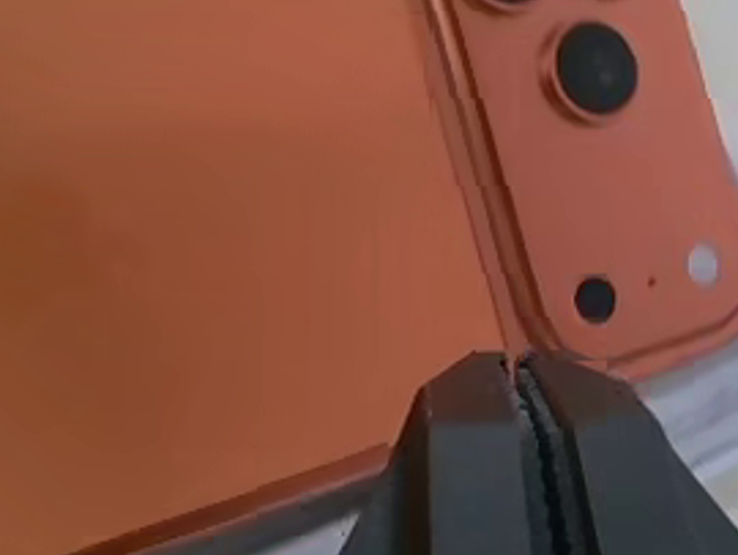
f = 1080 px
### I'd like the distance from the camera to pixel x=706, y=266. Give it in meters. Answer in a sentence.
The range from the camera to pixel x=706, y=266 is 0.171 meters.

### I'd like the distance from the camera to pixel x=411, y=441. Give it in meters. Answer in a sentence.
The range from the camera to pixel x=411, y=441 is 0.078 meters.

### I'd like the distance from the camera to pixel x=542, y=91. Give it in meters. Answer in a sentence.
The range from the camera to pixel x=542, y=91 is 0.165 meters.

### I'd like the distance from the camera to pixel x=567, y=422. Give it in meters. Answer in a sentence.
The range from the camera to pixel x=567, y=422 is 0.077 meters.

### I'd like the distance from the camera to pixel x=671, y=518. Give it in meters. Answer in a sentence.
The range from the camera to pixel x=671, y=518 is 0.069 meters.

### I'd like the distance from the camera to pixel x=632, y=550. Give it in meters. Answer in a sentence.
The range from the camera to pixel x=632, y=550 is 0.066 meters.

